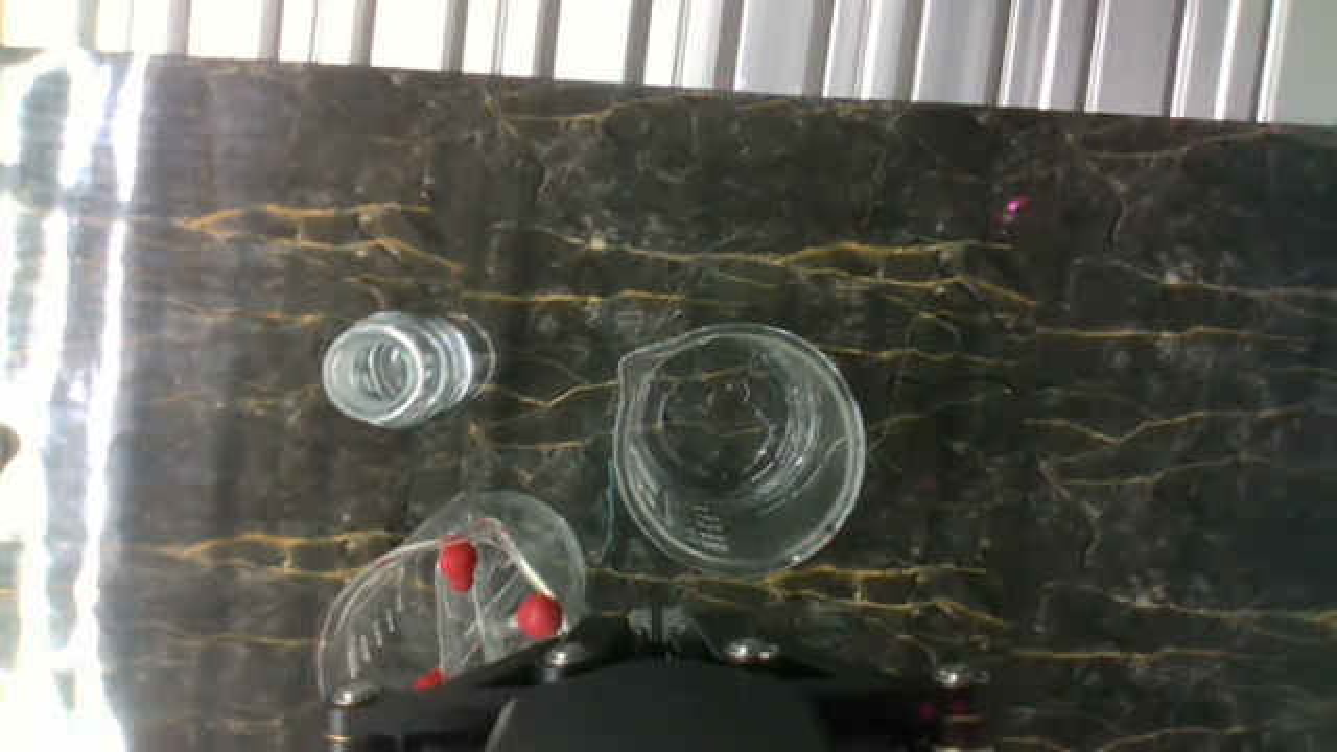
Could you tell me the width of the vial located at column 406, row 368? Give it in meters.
My estimate is 0.043 m.
